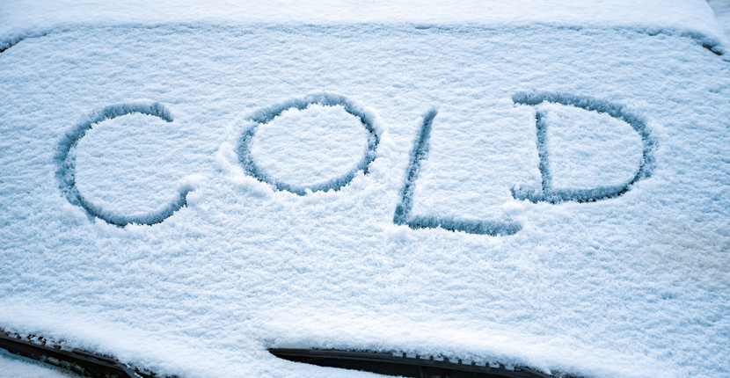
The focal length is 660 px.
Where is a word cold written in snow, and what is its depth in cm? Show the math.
Position in the image: (368, 155)
Opposite edges: (55, 159), (653, 159)
Size in pixels = 653 - 55 = 598 px
Physical size ≈ 95.0 cm
Distance from the camera = focal length × physical size / size in pixels = 660 × 95.0 / 598 = 104.8 cm
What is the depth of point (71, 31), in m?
1.230
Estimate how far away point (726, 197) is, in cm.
98.0
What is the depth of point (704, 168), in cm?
100.7
